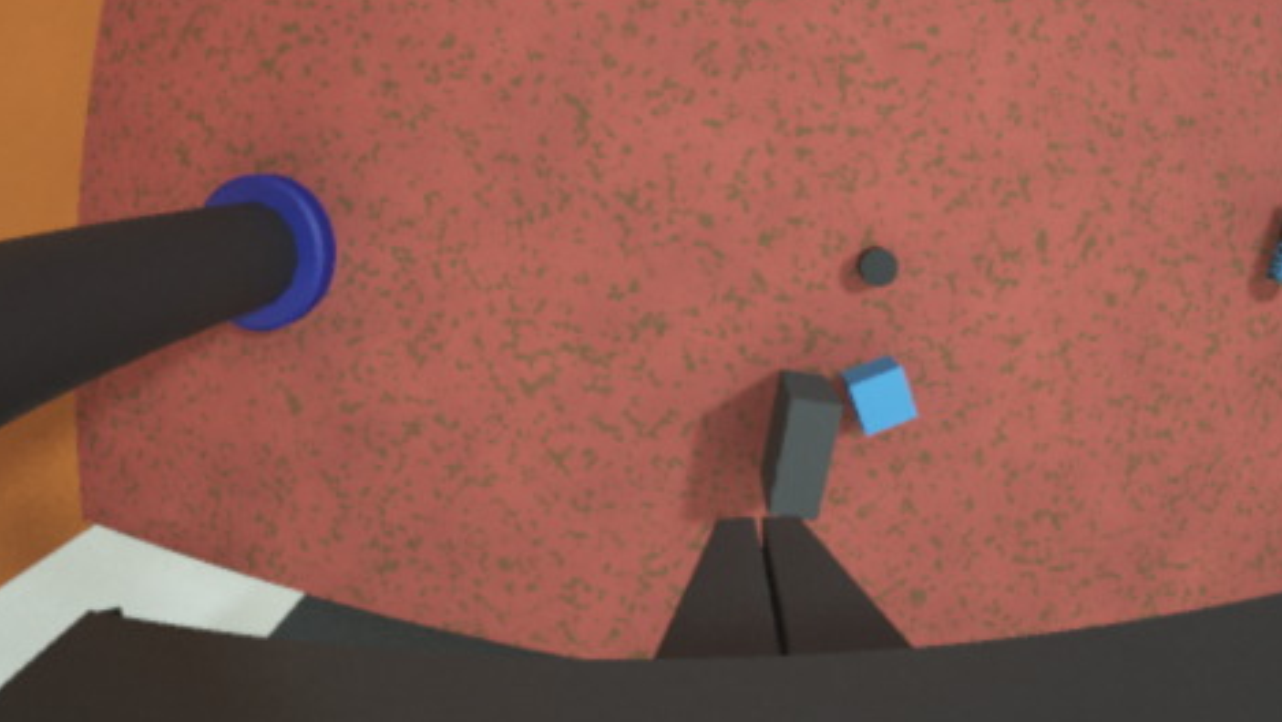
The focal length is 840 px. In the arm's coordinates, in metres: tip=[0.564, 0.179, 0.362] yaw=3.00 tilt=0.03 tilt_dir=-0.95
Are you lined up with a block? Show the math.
Block: at (878, 395)
Where the gripper would land: (718, 269)
Gap right in the image ~ 0.082 m
Gap up in the image ~ -0.063 m
Image right, in the arm's axes = (cos(yaw), sin(yaw)) = (cos(3.00), sin(3.00)) = (-0.990, 0.141)
Image up, in the arm's axes = (-sin(yaw), cos(yaw)) = (-0.141, -0.990)
Move = gap right * image right + gap up * image up = 0.082 * (-0.990, 0.141) + (-0.063) * (-0.141, -0.990) = (-0.072, 0.074) m
Goal = tip + move = (0.564, 0.179) + (-0.072, 0.074) = (0.492, 0.253) m
Distance to move = sqrt((-0.072)**2 + 0.074**2) = 0.103 m
Lined up (within 0.02 m)? 0.103 >= 0.02, so no
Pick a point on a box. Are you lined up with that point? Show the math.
Box: at (799, 444)
Where the gripper would land: (718, 269)
Gap right in the image ~ 0.037 m
Gap up in the image ~ -0.078 m
Image right, in the arm's axes = (cos(yaw), sin(yaw)) = (cos(3.00), sin(3.00)) = (-0.990, 0.141)
Image up, in the arm's axes = (-sin(yaw), cos(yaw)) = (-0.141, -0.990)
Move = gap right * image right + gap up * image up = 0.037 * (-0.990, 0.141) + (-0.078) * (-0.141, -0.990) = (-0.026, 0.082) m
Goal = tip + move = (0.564, 0.179) + (-0.026, 0.082) = (0.538, 0.261) m
Distance to move = sqrt((-0.026)**2 + 0.082**2) = 0.086 m
Lined up (within 0.02 m)? 0.086 >= 0.02, so no
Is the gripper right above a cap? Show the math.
Cap: at (878, 266)
Where the gripper would land: (718, 269)
Gap right in the image ~ 0.084 m
Gap up in the image ~ 0.002 m
Image right, in the arm's axes = (cos(yaw), sin(yaw)) = (cos(3.00), sin(3.00)) = (-0.990, 0.141)
Image up, in the arm's axes = (-sin(yaw), cos(yaw)) = (-0.141, -0.990)
Move = gap right * image right + gap up * image up = 0.084 * (-0.990, 0.141) + 0.002 * (-0.141, -0.990) = (-0.083, 0.010) m
Goal = tip + move = (0.564, 0.179) + (-0.083, 0.010) = (0.481, 0.189) m
Distance to move = sqrt((-0.083)**2 + 0.010**2) = 0.084 m
Lined up (within 0.02 m)? 0.084 >= 0.02, so no
